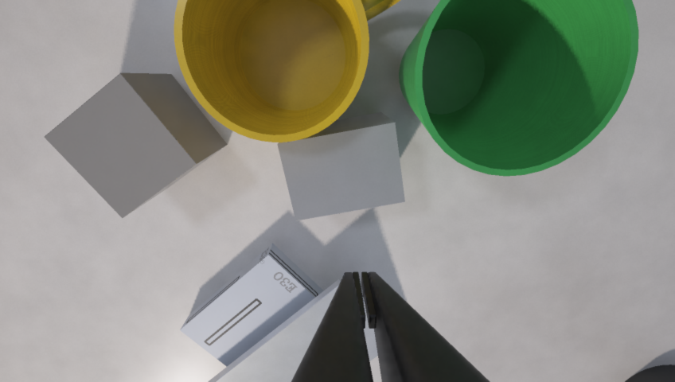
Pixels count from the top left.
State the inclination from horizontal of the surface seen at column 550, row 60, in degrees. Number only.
83
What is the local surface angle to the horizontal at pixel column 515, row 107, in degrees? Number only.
83
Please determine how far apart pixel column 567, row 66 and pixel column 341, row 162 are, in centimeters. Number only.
12.6
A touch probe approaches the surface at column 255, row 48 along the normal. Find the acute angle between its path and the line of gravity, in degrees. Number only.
0
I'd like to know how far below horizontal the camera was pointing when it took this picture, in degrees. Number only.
72
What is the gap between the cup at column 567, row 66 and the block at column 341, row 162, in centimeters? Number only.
1.2
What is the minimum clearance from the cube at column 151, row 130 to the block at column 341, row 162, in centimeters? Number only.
5.0
